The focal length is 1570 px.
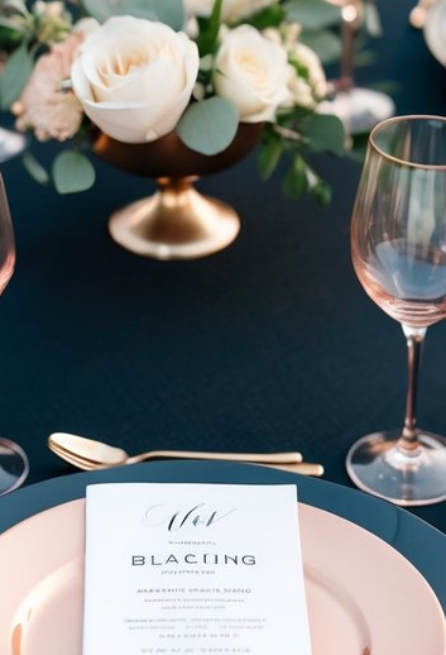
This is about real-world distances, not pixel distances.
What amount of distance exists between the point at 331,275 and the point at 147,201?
206mm

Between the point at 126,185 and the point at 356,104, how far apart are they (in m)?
0.29

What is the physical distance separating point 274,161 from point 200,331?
16 cm

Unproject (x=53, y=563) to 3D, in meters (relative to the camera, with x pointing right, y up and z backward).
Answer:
(-0.11, -0.16, -1.05)

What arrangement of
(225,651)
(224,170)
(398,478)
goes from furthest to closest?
(224,170)
(398,478)
(225,651)

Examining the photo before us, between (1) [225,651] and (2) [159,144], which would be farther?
(2) [159,144]

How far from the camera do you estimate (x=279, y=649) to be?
0.98m

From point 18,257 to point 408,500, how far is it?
19.5 inches

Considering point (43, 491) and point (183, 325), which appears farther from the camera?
point (183, 325)

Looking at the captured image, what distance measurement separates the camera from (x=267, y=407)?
129 cm

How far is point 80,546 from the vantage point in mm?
1066

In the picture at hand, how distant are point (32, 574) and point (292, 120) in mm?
516

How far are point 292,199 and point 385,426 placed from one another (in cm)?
39

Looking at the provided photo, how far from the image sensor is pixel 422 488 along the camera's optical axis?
3.92 feet

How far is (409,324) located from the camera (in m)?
1.17

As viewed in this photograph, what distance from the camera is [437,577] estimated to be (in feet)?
3.47

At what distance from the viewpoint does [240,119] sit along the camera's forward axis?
1337 millimetres

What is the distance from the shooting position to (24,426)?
1.27m

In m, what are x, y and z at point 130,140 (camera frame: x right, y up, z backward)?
(-0.08, 0.16, -1.32)

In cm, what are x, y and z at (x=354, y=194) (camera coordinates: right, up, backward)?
(14, 14, -162)

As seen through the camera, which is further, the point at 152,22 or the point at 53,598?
the point at 152,22

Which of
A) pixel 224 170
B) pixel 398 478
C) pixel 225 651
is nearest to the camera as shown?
pixel 225 651

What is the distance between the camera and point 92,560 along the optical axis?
1045 mm
